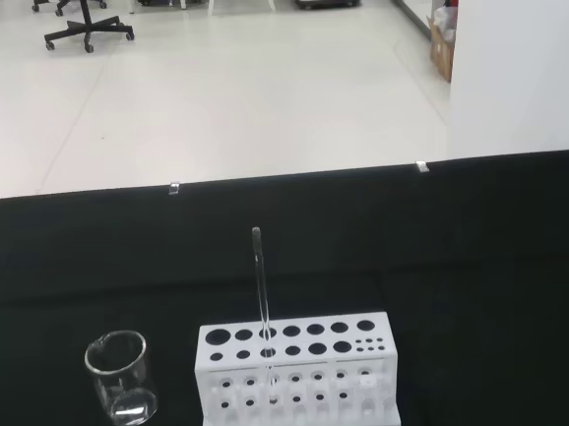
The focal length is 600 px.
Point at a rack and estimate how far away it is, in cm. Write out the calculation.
Location: (296, 386)
Edge pixels: (197, 384), (397, 368)
Apparent size = √((397 − 197)² + (384 − 368)²) = 201 px
Actual size ≈ 22.8 cm
Depth = focal length × actual size ÷ apparent size = 600 × 22.8 ÷ 201 = 68.1 cm
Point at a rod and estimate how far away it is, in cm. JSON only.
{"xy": [263, 289], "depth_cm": 66.3}
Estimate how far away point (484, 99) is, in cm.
171.2
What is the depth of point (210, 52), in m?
4.197
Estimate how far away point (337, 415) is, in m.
0.702
